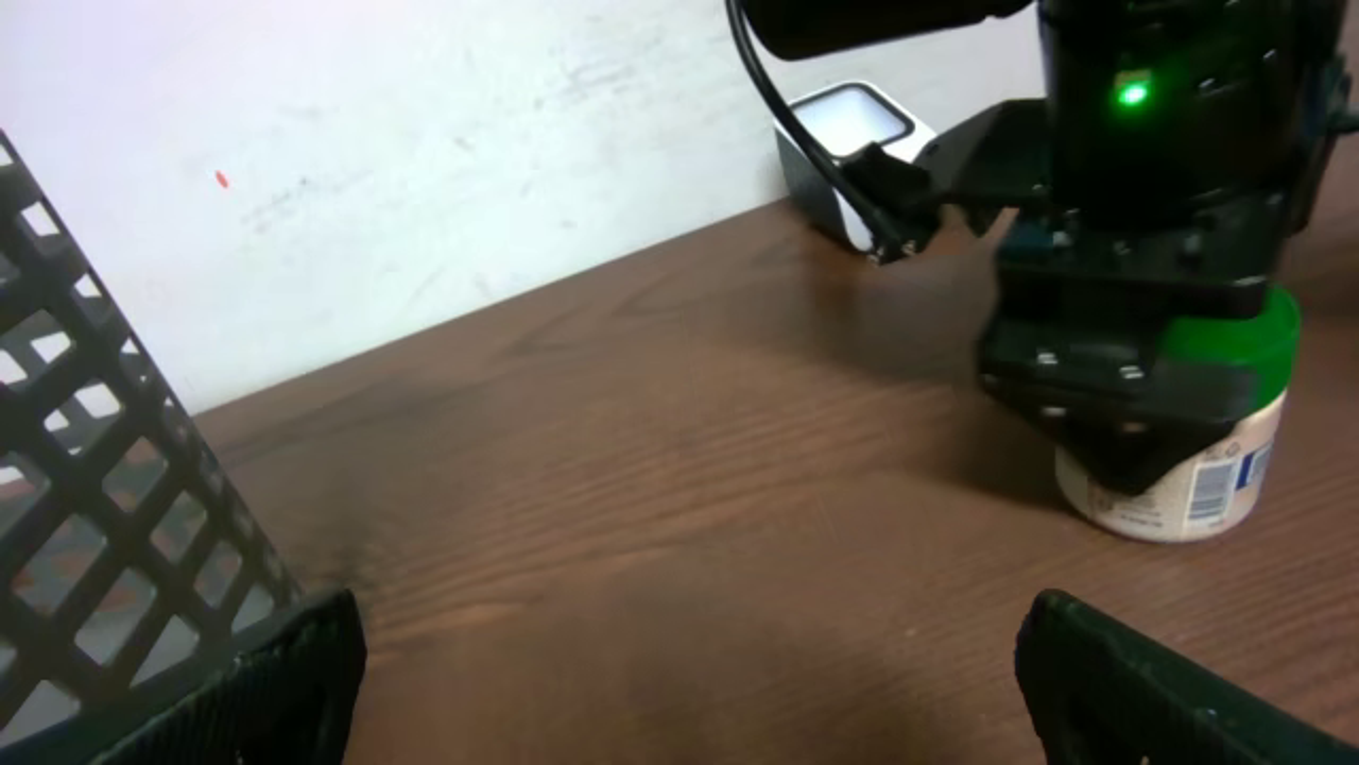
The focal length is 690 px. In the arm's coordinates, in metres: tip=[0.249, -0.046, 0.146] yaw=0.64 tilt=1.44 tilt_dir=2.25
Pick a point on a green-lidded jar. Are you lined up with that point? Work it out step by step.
Green-lidded jar: pixel (1200, 500)
Spot straight below the gripper: below the picture
Offset right in the picture ≈ 0.152 m
Offset up in the picture ≈ 0.117 m
Picture right, in the arm's axes = (cos(yaw), sin(yaw)) = (cos(0.64), sin(0.64)) = (0.802, 0.597)
Picture up, in the arm's axes = (-sin(yaw), cos(yaw)) = (-0.597, 0.802)
Move = offset right · picture right + offset up · picture up = 0.152 · (0.802, 0.597) + 0.117 · (-0.597, 0.802) = (0.052, 0.185) m
New position = tip + move = (0.249, -0.046) + (0.052, 0.185) = (0.301, 0.139) m
Length of the move = √(0.052² + 0.185²) = 0.192 m
Lined up (within 0.02 m)? 0.192 ≥ 0.02, so no
